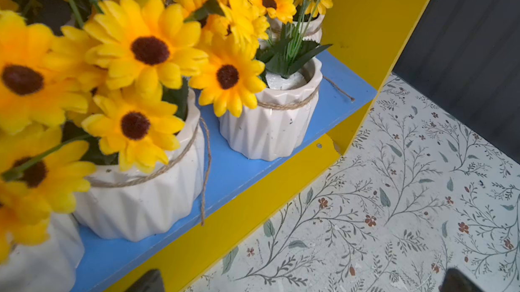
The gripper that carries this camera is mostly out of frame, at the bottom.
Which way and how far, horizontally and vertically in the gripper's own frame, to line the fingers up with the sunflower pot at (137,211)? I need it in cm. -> Left 9.9 centimetres, down 3.4 centimetres.
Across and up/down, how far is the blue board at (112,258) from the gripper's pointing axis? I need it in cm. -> Left 12.5 centimetres, down 7.2 centimetres.
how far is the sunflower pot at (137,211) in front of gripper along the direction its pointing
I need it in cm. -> About 6.7 centimetres.
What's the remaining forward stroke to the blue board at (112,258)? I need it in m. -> About 0.067 metres.
